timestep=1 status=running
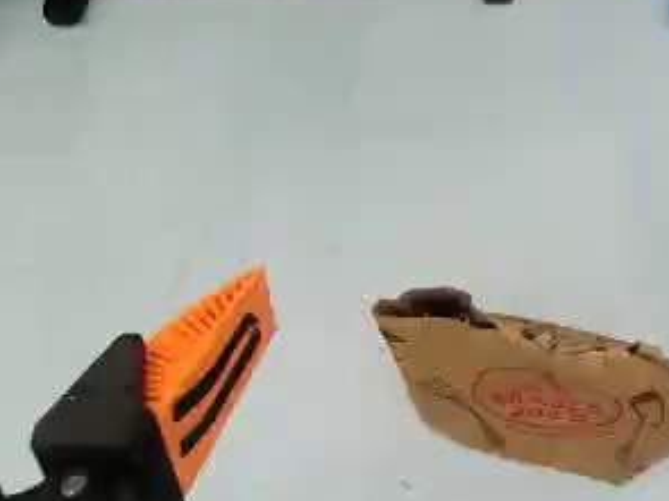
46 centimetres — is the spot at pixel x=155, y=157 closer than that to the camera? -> no
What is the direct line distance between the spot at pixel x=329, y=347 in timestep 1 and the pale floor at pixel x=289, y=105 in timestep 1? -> ~45.0 centimetres
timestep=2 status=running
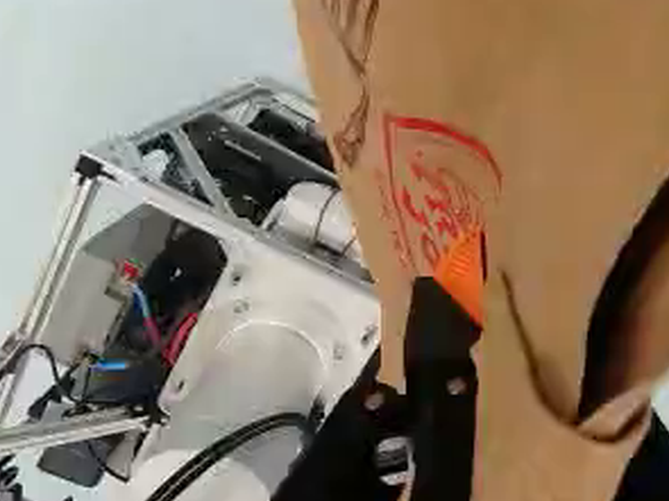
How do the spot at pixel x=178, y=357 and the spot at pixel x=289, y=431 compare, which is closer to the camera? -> the spot at pixel x=289, y=431
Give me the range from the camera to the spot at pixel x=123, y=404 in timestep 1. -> ~14.0 centimetres
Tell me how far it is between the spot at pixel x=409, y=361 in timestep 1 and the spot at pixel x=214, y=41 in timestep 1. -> ~80.2 centimetres
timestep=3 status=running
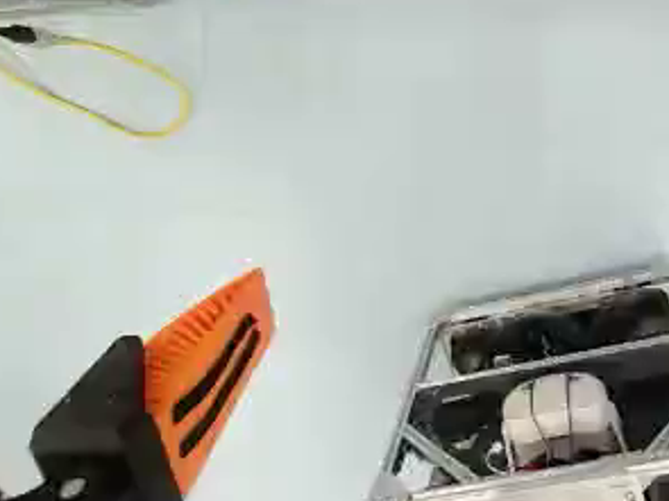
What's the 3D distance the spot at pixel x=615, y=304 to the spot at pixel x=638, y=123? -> ~37.7 centimetres
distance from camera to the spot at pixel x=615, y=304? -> ~103.5 centimetres
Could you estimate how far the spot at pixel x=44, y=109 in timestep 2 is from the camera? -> ~124.9 centimetres
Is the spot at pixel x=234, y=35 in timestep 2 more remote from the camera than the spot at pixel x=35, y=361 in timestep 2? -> yes
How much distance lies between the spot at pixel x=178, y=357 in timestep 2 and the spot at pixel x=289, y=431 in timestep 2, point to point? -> ~24.4 centimetres
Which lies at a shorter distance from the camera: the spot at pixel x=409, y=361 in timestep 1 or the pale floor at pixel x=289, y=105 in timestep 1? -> the spot at pixel x=409, y=361 in timestep 1
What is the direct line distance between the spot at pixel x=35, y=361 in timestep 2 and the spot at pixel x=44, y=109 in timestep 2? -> ~66.7 centimetres
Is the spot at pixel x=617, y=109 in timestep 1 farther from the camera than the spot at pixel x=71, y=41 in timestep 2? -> no
